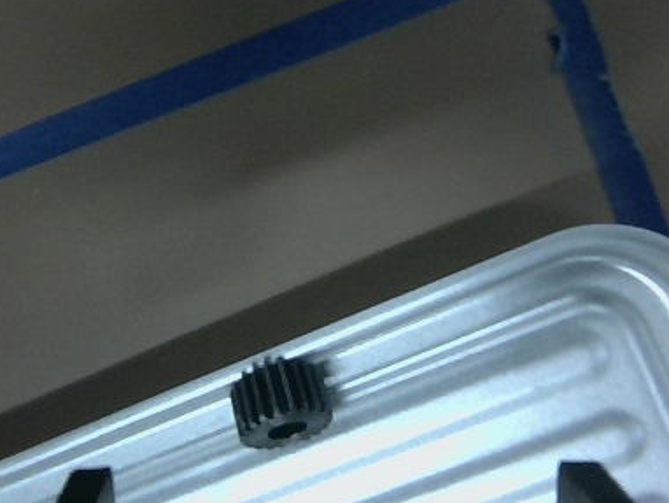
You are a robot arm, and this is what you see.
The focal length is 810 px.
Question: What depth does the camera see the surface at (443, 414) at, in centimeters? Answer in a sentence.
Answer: In camera coordinates, the surface at (443, 414) has a depth of 19.2 centimeters.

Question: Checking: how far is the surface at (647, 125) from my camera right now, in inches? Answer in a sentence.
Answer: Along the camera's viewing axis, the surface at (647, 125) is 7.2 inches out.

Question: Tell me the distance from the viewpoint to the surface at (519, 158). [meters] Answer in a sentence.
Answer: The surface at (519, 158) sits 0.186 meters from the camera.

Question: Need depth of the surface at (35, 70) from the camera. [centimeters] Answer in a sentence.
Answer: The range from the camera to the surface at (35, 70) is 19.3 centimeters.

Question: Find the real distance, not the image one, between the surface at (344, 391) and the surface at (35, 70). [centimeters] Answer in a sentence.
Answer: The surface at (344, 391) and the surface at (35, 70) sit about 10.8 centimeters from each other.

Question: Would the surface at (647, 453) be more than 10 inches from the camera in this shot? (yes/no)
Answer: no

